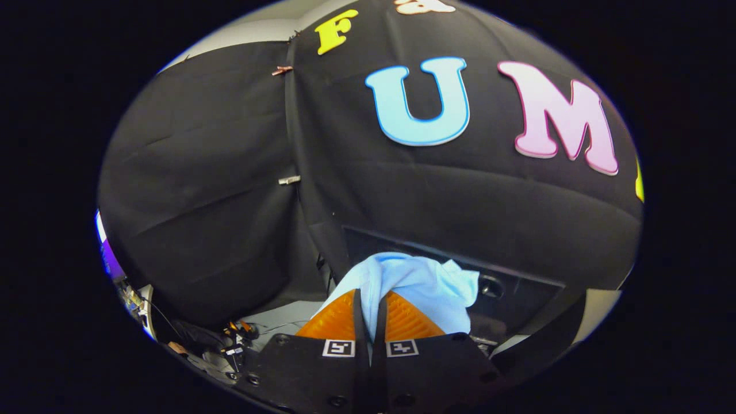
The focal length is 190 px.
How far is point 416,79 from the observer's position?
0.393 meters

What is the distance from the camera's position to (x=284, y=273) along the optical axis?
2.878ft

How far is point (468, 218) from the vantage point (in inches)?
19.75

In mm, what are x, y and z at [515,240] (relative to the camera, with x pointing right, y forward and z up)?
(410, 426, -84)

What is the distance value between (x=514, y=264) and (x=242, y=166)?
1.096 metres

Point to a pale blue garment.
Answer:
(411, 282)

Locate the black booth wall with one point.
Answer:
[230, 172]

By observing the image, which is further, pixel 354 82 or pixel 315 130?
pixel 315 130

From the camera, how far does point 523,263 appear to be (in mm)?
424

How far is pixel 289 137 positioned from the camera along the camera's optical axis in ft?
2.532

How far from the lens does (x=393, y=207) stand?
0.663 metres

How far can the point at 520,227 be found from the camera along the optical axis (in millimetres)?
404

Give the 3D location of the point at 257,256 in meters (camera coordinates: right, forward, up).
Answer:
(-0.548, 0.757, -0.229)

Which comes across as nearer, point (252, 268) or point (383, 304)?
point (383, 304)

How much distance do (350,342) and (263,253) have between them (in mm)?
891

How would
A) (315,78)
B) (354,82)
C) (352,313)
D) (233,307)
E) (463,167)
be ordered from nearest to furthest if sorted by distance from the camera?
(352,313)
(463,167)
(354,82)
(315,78)
(233,307)

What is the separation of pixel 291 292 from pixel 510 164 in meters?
1.190

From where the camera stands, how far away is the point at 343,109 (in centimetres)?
59.1

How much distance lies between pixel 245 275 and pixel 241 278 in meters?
0.027
